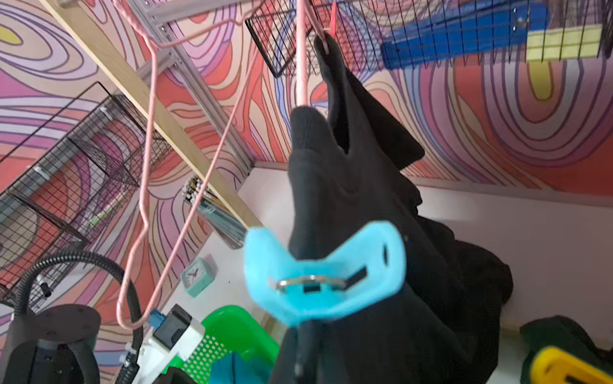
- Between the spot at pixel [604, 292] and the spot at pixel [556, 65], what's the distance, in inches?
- I get 12.2 inches.
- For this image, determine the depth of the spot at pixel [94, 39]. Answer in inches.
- Estimated at 13.2 inches.
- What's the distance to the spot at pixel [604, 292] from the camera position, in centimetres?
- 47.0 centimetres.
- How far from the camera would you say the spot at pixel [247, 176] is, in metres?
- I'd say 1.012 metres.
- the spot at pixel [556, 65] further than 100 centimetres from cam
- No
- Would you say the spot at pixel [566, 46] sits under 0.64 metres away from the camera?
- Yes
